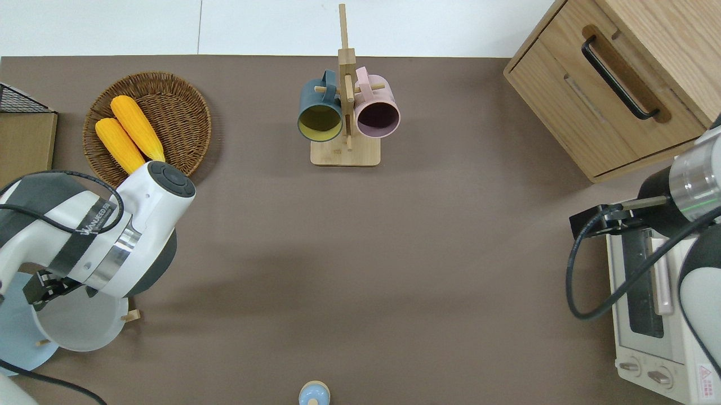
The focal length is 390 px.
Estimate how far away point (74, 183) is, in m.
0.444
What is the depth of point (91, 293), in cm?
69.1
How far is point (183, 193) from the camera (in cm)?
51.6
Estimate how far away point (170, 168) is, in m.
0.529
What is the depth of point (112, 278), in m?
0.448
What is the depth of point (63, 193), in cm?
42.4
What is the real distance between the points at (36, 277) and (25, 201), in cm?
23.7
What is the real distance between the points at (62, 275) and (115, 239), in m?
0.229
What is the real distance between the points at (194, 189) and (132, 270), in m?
0.134
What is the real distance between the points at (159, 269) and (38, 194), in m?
0.145
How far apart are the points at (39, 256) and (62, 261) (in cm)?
2.2
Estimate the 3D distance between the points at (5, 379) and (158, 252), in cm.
17.5
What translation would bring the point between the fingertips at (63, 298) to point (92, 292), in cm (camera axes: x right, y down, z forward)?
2.8, -0.4, 2.9
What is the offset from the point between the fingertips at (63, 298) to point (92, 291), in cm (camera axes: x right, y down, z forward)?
2.8, -0.5, 2.8
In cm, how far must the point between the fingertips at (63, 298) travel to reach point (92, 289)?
4.1
